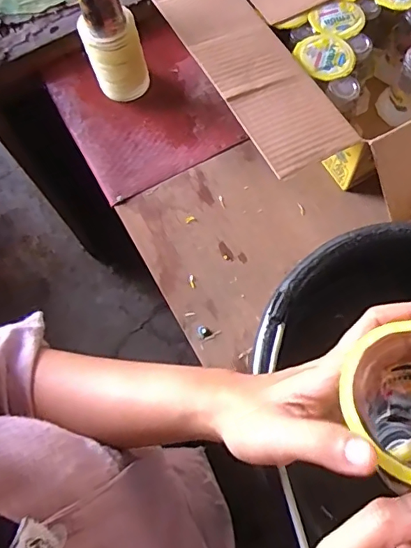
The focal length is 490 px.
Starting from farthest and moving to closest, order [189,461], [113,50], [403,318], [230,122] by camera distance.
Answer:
[230,122], [113,50], [189,461], [403,318]

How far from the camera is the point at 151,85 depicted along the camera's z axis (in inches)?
28.33

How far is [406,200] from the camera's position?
22.10 inches

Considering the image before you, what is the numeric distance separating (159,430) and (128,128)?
0.503 metres

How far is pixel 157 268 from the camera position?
0.631 m

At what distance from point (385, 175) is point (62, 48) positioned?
1.753ft

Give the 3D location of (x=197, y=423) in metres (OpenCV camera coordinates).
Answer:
(-0.003, 0.080, 0.294)

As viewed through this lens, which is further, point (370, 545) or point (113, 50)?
point (113, 50)

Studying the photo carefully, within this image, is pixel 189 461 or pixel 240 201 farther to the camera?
pixel 240 201

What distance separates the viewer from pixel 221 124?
0.696m

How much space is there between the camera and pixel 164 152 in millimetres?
686

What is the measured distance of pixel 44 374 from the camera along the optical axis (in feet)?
1.167

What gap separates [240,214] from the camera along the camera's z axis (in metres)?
0.651

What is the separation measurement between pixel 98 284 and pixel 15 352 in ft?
3.298

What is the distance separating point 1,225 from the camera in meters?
1.453

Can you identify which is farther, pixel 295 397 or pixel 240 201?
pixel 240 201

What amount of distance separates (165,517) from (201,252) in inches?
13.60

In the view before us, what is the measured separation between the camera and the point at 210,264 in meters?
0.636

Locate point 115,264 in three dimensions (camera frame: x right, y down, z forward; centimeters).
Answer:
(-23.7, -3.5, 135.8)

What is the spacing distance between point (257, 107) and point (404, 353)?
0.358m

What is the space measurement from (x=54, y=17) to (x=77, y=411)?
0.646 m

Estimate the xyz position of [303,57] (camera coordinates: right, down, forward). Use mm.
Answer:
(125, -276, 574)

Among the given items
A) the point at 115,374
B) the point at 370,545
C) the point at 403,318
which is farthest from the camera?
the point at 115,374
